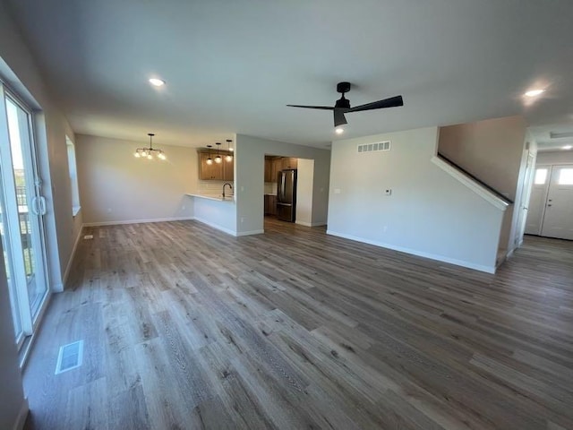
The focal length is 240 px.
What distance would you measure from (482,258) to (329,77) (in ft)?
12.9

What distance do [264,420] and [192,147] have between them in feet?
26.2

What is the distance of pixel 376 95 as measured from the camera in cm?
292

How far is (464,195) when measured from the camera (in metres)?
4.17

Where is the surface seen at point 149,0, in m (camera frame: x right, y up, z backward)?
(-0.86, 1.35, -1.50)

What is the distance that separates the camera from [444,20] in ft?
5.28

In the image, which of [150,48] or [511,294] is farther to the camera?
[511,294]

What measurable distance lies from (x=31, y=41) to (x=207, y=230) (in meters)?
4.94

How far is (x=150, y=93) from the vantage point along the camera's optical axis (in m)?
3.10

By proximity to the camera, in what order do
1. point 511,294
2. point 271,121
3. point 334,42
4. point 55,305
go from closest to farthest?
1. point 334,42
2. point 55,305
3. point 511,294
4. point 271,121

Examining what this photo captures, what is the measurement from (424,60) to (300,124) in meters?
2.57

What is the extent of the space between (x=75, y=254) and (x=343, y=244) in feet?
17.1

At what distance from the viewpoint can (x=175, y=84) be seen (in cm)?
280

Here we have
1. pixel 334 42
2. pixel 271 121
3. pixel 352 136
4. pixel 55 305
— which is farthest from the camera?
pixel 352 136

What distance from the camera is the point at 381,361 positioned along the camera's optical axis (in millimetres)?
1914

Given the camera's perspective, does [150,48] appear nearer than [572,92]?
Yes

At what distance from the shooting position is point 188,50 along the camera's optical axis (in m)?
2.07

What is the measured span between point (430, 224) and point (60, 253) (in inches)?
231

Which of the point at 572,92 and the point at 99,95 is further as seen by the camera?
the point at 99,95

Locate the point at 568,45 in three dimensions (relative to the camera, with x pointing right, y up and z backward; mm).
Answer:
(2153, 1297, -1824)

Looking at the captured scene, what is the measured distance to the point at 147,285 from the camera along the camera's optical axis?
3150mm

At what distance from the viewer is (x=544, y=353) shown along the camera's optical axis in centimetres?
207

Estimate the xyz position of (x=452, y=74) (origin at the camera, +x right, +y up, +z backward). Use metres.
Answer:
(1.64, 1.38, -2.35)
